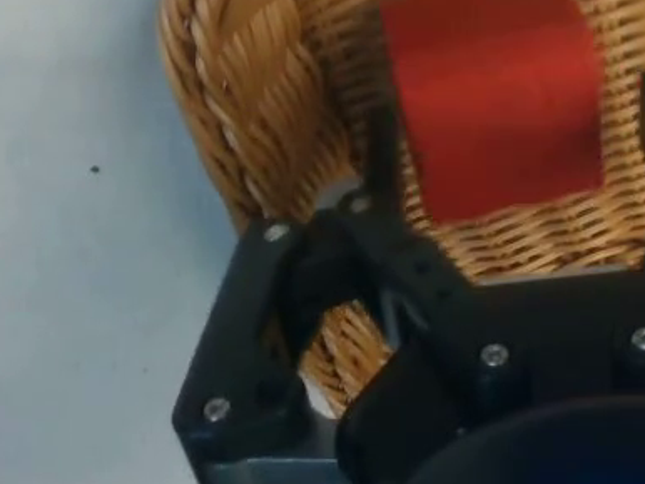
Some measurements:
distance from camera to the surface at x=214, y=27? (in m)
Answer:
about 0.244 metres
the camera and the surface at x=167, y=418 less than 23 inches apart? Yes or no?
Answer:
yes
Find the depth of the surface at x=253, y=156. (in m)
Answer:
about 0.265 metres
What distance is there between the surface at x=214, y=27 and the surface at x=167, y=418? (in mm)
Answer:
about 198 millimetres
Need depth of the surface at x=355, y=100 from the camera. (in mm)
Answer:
about 308 millimetres
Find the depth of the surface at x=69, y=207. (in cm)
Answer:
about 34.5 centimetres
